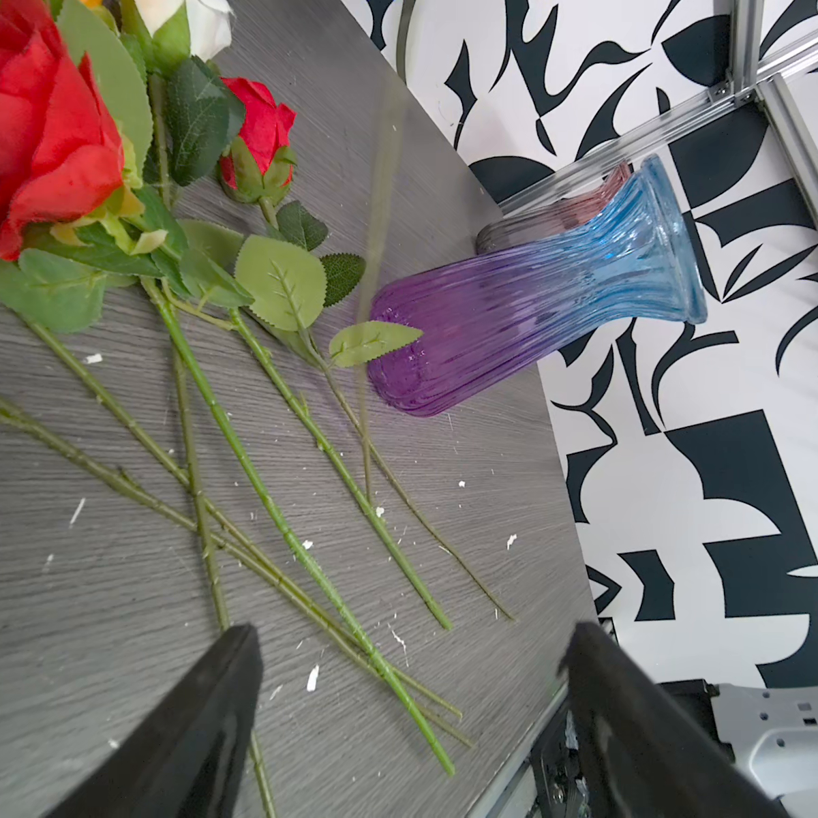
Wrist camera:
**Question:** Coming at the purple vase near [498, 308] from the side opposite the long green rose stem near [153, 291]: is that the right or left in the camera image?
**Answer:** right

**Question:** If a detector's box slid from the purple vase near [498, 308] onto the long green rose stem near [153, 291] by mistake, did it slide left or right?
**Answer:** left

